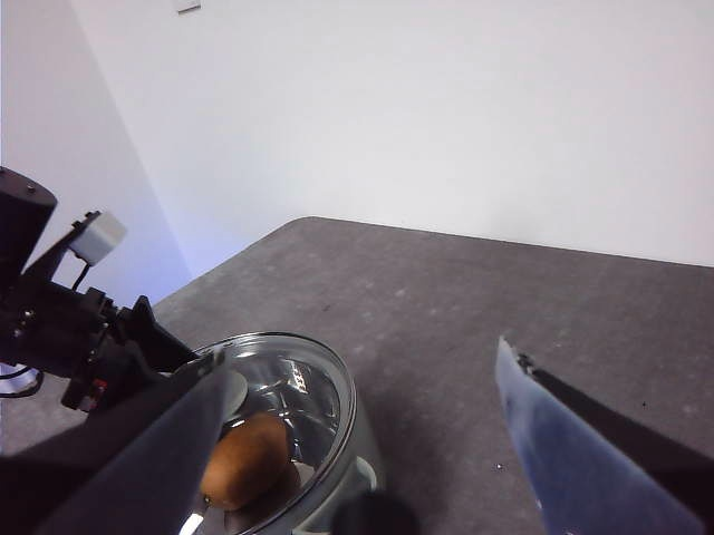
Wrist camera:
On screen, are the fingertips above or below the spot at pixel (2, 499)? above
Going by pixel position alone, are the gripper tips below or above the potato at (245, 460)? above
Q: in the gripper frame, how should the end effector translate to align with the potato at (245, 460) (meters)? left: 0.102 and down: 0.239
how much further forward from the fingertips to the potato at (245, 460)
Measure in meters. 0.227
